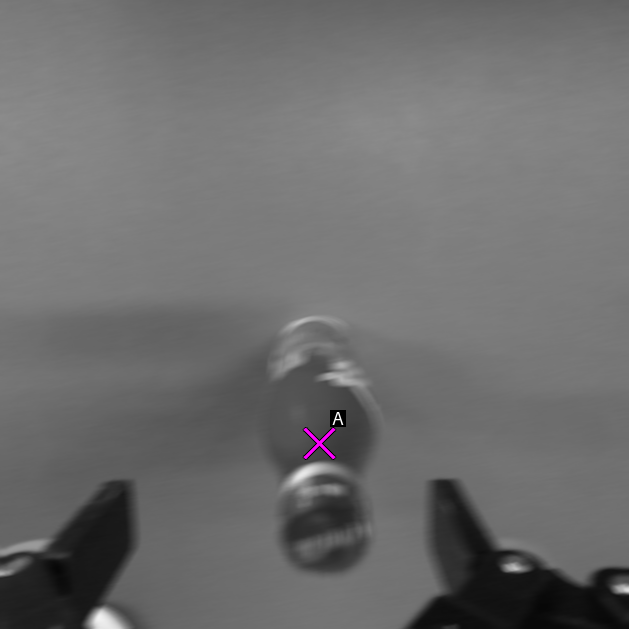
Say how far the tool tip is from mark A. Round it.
Approximately 1 in.

